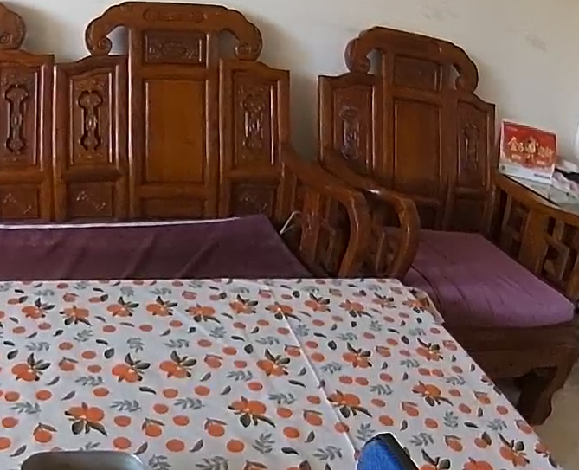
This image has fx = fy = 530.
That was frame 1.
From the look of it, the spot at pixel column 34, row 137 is 1.40 m from the camera.
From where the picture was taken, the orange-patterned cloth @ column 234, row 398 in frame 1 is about 0.67 m away.
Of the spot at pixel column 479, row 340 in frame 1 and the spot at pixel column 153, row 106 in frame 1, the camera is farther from the spot at pixel column 153, row 106 in frame 1.
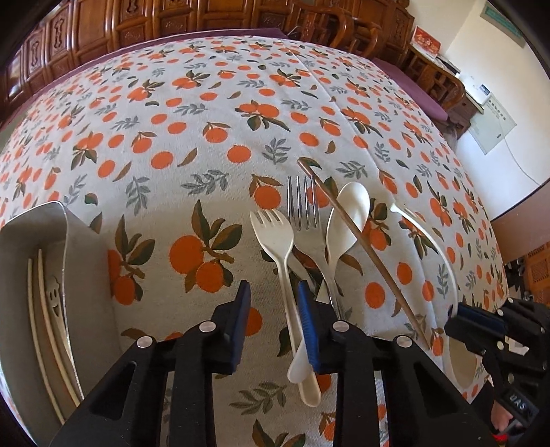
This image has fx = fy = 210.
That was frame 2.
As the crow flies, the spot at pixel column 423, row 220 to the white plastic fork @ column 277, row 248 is 0.18 m.
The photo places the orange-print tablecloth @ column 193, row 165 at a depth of 0.16 m.
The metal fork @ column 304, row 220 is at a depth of 0.16 m.
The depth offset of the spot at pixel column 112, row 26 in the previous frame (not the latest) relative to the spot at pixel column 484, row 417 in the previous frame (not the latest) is 0.70 m.
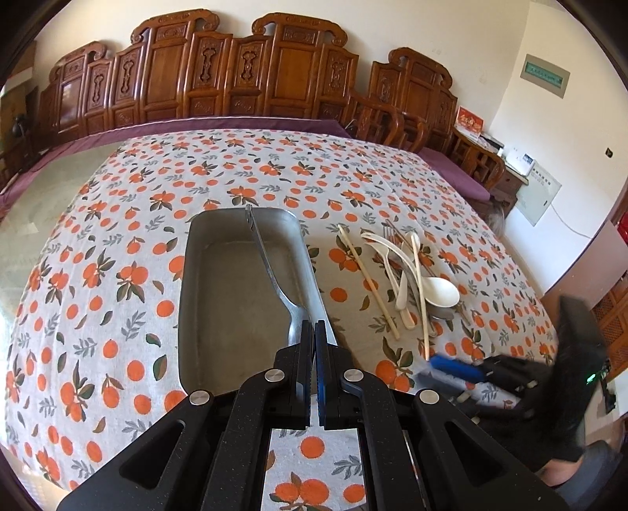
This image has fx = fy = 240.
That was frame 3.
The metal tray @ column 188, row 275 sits 0.21 m from the camera.
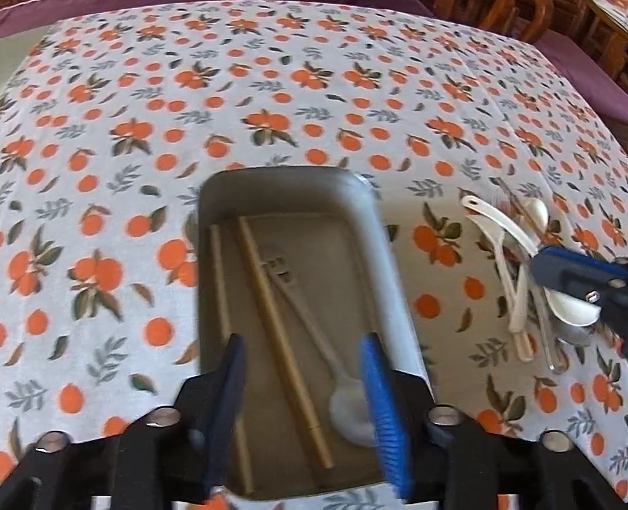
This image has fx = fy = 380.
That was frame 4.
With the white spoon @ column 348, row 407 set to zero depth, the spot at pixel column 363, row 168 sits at 0.13 m.
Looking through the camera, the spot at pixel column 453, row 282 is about 0.30 m away.
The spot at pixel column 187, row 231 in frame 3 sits 0.30 m from the camera.
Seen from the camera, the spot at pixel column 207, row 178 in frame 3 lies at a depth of 0.39 m.
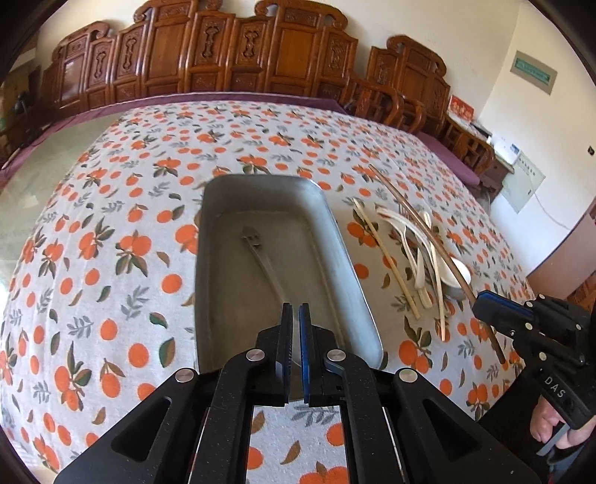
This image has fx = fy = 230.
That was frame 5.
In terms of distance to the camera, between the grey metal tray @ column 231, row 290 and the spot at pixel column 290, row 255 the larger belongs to the spot at pixel column 290, row 255.
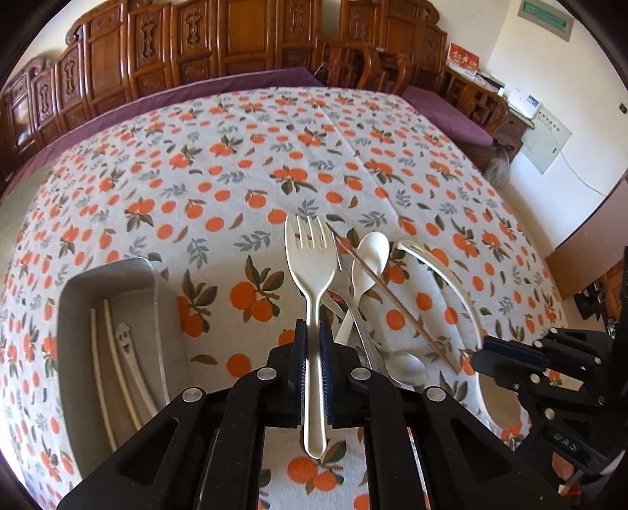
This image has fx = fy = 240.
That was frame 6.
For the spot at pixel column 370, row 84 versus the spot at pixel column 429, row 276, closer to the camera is the spot at pixel column 429, row 276.
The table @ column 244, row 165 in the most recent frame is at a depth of 0.30 m.
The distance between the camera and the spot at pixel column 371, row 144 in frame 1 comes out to 1.72 m.
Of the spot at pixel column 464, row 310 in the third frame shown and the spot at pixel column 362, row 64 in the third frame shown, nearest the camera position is the spot at pixel column 464, row 310 in the third frame shown.
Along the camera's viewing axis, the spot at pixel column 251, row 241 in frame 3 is 0.30 m out.
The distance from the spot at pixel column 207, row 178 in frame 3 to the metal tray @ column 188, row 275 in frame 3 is 0.26 m.
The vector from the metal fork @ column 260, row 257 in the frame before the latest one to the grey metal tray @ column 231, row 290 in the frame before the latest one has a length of 0.05 m.
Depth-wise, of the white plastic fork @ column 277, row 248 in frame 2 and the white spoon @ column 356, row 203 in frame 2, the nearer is the white plastic fork.
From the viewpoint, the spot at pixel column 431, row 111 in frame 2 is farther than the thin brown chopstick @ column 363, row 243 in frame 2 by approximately 0.51 m.
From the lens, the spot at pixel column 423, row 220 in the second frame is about 0.19 m away.
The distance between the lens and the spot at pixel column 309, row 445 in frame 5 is 0.13 m.
